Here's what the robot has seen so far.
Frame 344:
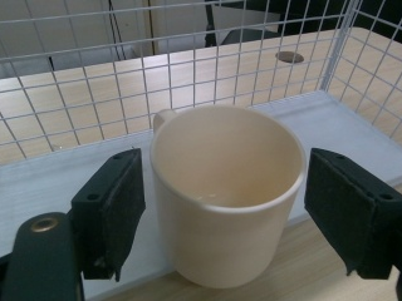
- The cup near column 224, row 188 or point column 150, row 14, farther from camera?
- point column 150, row 14
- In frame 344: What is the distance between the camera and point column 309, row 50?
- approximately 50.8 cm
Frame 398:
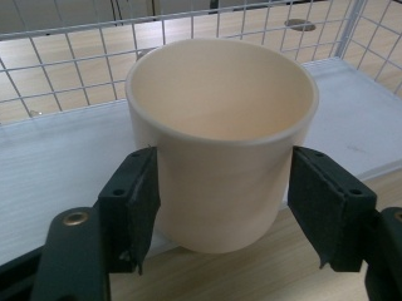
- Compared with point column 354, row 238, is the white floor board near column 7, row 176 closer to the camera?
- no
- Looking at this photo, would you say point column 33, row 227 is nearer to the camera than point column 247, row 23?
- yes
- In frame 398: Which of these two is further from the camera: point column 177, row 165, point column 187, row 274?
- point column 187, row 274
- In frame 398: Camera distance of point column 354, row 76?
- approximately 29.9 cm
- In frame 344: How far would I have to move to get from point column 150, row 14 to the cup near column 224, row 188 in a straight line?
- approximately 188.3 cm
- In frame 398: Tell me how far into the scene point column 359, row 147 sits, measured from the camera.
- approximately 22.2 cm
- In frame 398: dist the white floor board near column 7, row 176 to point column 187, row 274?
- approximately 14.4 cm
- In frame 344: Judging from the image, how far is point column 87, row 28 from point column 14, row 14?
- approximately 43.7 cm
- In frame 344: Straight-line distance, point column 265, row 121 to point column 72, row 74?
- approximately 36.0 cm
